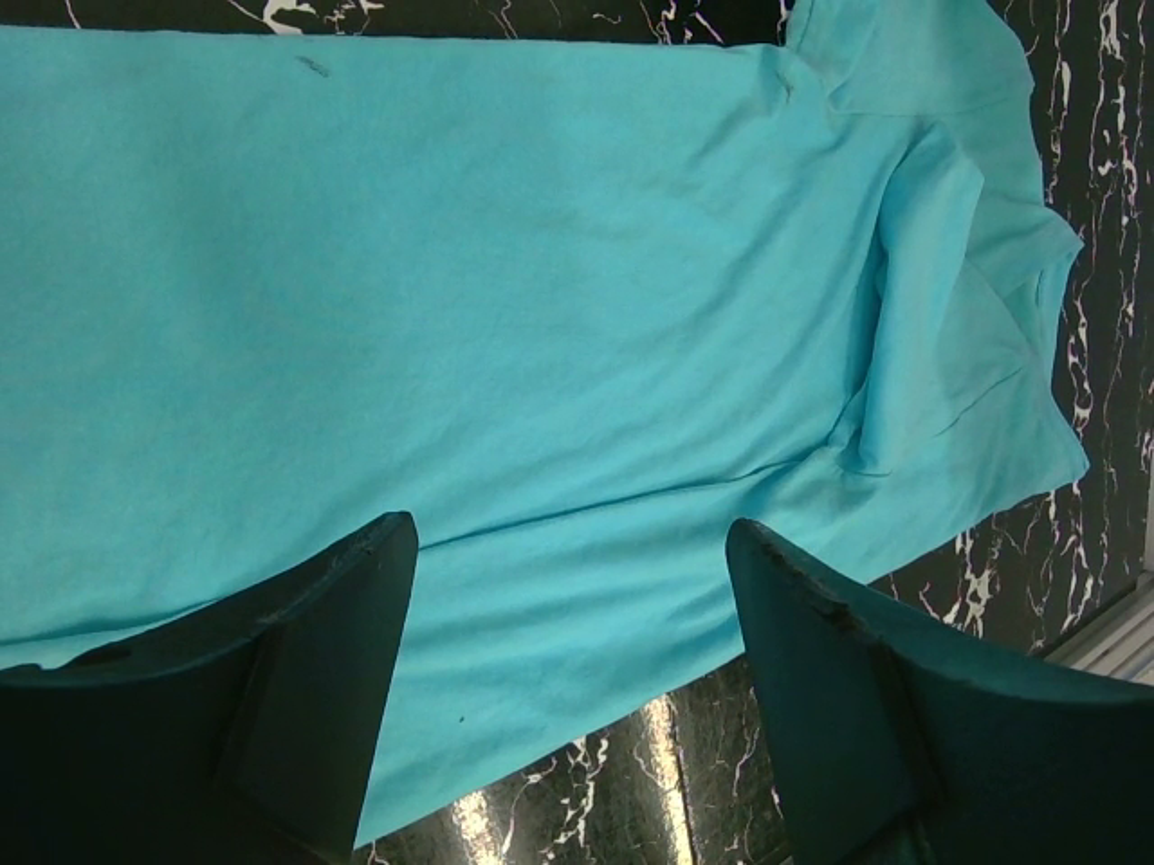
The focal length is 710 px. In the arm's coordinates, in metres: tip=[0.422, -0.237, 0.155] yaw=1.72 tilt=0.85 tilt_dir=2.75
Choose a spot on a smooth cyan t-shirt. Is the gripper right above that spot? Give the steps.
Smooth cyan t-shirt: at (579, 305)
Spot straight below the gripper: (387, 434)
Gap right in the picture: about 0.082 m
Gap up in the picture: about 0.050 m
Picture right, in the arm's axes = (cos(yaw), sin(yaw)) = (cos(1.72), sin(1.72)) = (-0.149, 0.989)
Picture up, in the arm's axes = (-sin(yaw), cos(yaw)) = (-0.989, -0.149)
Move = gap right * picture right + gap up * picture up = 0.082 * (-0.149, 0.989) + 0.050 * (-0.989, -0.149) = (-0.062, 0.074) m
New position = tip + move = (0.422, -0.237) + (-0.062, 0.074) = (0.360, -0.163) m
Length of the move = sqrt((-0.062)^2 + 0.074^2) = 0.097 m
Lined up (within 0.02 m)? 0.097 >= 0.02, so no
